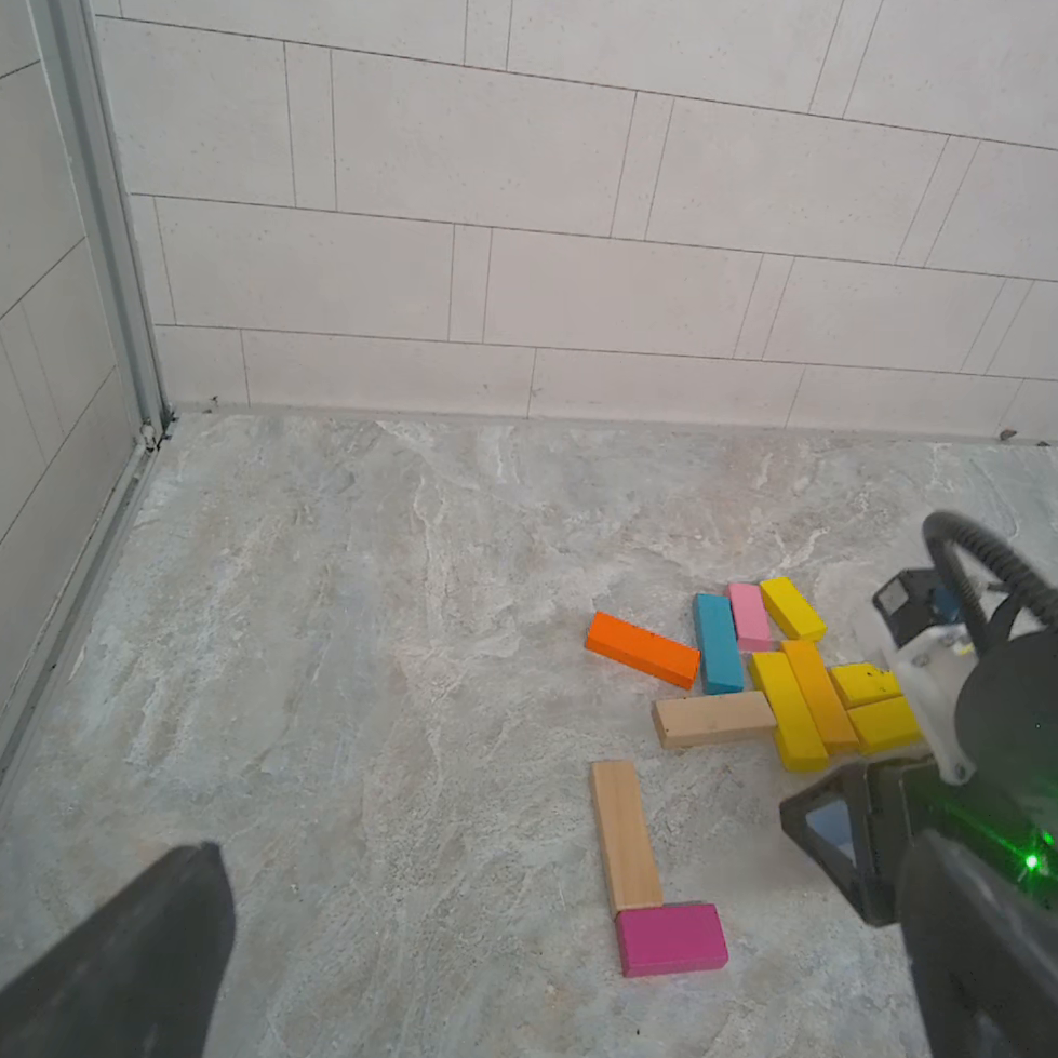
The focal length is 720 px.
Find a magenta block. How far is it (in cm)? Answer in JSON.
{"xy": [674, 941], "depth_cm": 40.5}
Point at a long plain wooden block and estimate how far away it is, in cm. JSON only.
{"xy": [696, 720], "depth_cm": 51.3}
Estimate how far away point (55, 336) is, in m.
0.554
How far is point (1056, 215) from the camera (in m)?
0.783
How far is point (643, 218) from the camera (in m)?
0.707
